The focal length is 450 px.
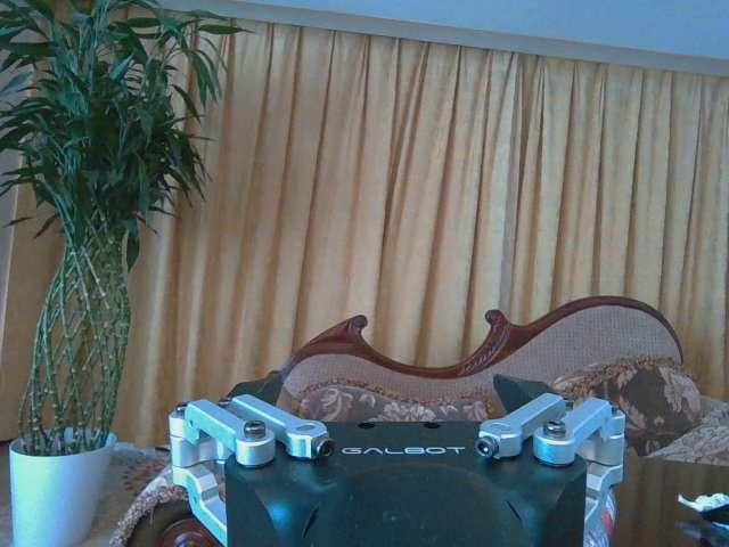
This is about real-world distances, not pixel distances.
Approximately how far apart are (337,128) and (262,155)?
423 millimetres

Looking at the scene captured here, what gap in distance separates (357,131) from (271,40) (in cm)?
66.0

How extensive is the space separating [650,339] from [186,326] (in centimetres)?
213.5

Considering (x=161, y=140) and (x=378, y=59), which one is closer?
(x=161, y=140)

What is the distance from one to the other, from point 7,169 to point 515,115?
2588mm

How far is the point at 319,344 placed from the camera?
71.22 inches

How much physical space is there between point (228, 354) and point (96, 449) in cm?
79.5

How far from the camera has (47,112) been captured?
1.510 meters

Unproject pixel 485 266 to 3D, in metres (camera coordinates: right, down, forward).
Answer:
(0.628, -0.071, 2.361)

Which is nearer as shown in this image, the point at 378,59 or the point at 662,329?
the point at 662,329

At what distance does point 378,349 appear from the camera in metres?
2.379

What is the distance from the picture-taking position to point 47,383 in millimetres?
1606

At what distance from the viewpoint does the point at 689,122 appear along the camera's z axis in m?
2.467

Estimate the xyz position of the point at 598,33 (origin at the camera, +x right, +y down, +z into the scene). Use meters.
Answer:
(1.085, -1.149, 2.079)

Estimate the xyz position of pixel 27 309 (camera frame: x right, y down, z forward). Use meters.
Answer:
(-1.750, 0.154, 2.301)

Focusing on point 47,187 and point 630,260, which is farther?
point 630,260

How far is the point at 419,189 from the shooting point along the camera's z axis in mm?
2398

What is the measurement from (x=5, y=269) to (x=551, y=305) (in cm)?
285.4

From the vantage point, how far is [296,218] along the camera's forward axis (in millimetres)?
2362

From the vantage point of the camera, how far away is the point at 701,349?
2.429 meters

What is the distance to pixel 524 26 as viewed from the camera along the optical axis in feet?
6.877
